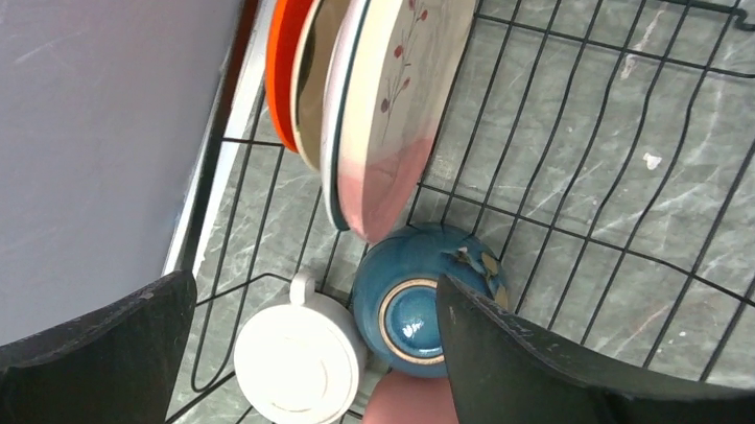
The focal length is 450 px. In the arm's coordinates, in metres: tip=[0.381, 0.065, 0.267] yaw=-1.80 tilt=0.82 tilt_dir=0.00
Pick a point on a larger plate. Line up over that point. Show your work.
Larger plate: pixel (398, 76)
Where the gripper would land: (372, 241)
Offset right in the picture ≈ 0.017 m
Offset up in the picture ≈ 0.085 m
Picture right, in the arm's axes = (cos(yaw), sin(yaw)) = (cos(-1.80), sin(-1.80)) = (-0.227, -0.974)
Picture up, in the arm's axes = (-sin(yaw), cos(yaw)) = (0.974, -0.227)
Move = offset right × picture right + offset up × picture up = 0.017 × (-0.227, -0.974) + 0.085 × (0.974, -0.227) = (0.079, -0.036) m
New position = tip + move = (0.381, 0.065) + (0.079, -0.036) = (0.460, 0.029) m
Length of the move = √(0.079² + (-0.036)²) = 0.087 m
Lined up to begin with (within 0.02 m)? 0.087 ≥ 0.02, so no
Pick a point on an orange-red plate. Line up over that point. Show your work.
Orange-red plate: pixel (283, 50)
Where the gripper would land: (372, 241)
Offset right in the picture ≈ -0.050 m
Offset up in the picture ≈ 0.108 m
Picture right, in the arm's axes = (cos(yaw), sin(yaw)) = (cos(-1.80), sin(-1.80)) = (-0.227, -0.974)
Picture up, in the arm's axes = (-sin(yaw), cos(yaw)) = (0.974, -0.227)
Move = offset right × picture right + offset up × picture up = -0.050 × (-0.227, -0.974) + 0.108 × (0.974, -0.227) = (0.117, 0.024) m
New position = tip + move = (0.381, 0.065) + (0.117, 0.024) = (0.498, 0.089) m
Length of the move = √(0.117² + 0.024²) = 0.119 m
Lined up to begin with (within 0.02 m)? 0.119 ≥ 0.02, so no
